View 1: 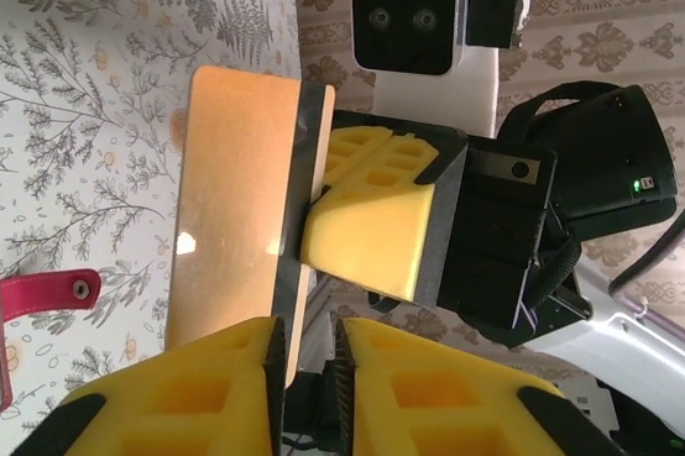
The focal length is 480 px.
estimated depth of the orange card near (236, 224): 104 mm
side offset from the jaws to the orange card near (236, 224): 16 mm left
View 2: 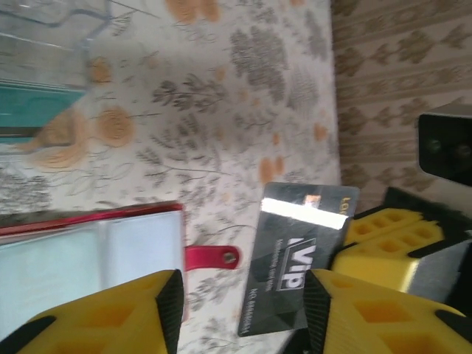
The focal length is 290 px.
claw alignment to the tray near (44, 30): 116 mm left, 77 mm up
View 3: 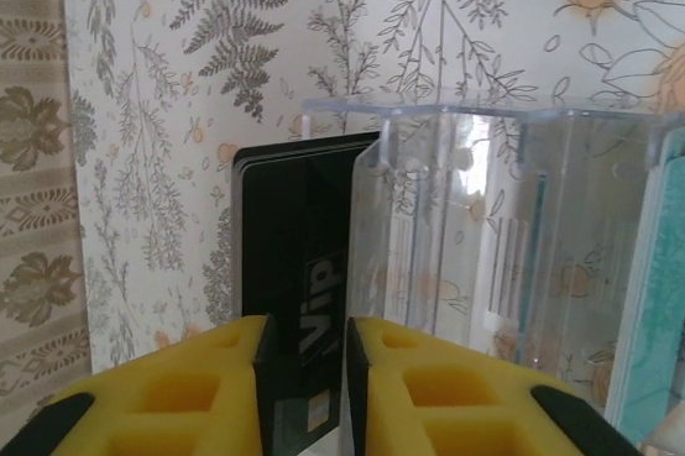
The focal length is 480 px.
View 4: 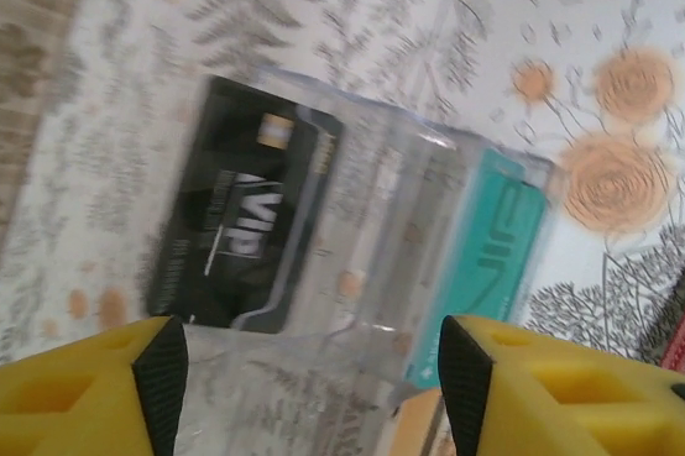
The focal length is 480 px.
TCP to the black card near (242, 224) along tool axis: 77 mm
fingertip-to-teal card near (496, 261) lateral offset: 75 mm right
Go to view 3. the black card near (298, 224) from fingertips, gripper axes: 3 mm left, 7 mm up, 30 mm forward
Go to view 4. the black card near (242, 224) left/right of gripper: left
